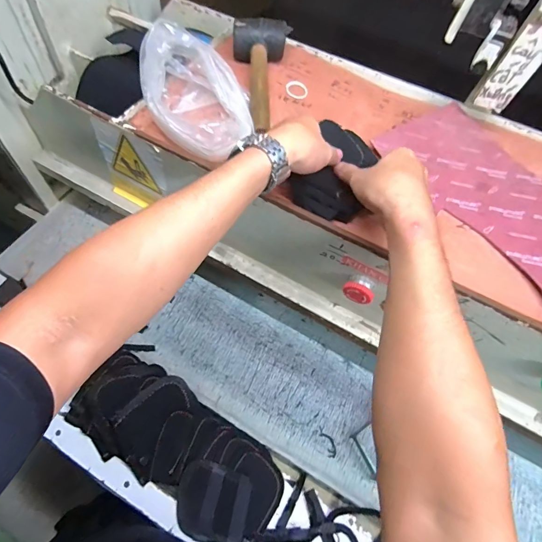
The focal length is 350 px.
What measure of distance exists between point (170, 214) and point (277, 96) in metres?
0.366

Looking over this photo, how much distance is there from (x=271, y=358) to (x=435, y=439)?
1.238 ft

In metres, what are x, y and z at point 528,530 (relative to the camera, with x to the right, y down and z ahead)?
(0.376, 0.381, 0.563)

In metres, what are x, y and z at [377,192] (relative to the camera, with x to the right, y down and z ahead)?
(0.105, -0.079, 0.353)

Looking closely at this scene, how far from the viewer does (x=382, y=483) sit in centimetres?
29.9

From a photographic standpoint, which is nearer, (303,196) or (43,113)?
(303,196)

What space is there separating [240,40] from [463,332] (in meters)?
0.521

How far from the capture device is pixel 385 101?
0.575 meters

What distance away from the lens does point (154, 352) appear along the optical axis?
605 mm

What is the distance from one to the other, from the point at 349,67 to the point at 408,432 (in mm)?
569

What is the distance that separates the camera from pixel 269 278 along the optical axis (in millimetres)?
572

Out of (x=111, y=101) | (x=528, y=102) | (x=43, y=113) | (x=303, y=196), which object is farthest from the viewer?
(x=528, y=102)

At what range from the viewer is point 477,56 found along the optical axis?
0.466 m

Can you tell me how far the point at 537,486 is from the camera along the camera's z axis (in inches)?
23.36

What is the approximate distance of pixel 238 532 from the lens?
51.5 cm

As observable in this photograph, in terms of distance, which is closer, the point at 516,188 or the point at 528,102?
the point at 516,188

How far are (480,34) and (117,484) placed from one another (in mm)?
793

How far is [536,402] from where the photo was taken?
52.3 centimetres

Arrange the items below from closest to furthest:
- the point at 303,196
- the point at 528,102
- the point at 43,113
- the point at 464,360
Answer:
the point at 464,360 < the point at 303,196 < the point at 43,113 < the point at 528,102

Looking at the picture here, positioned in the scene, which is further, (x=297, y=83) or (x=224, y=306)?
(x=224, y=306)

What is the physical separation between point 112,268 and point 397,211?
0.254 m

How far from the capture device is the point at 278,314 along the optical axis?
2.209ft

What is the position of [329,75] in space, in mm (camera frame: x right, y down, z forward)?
(98, -330, 583)
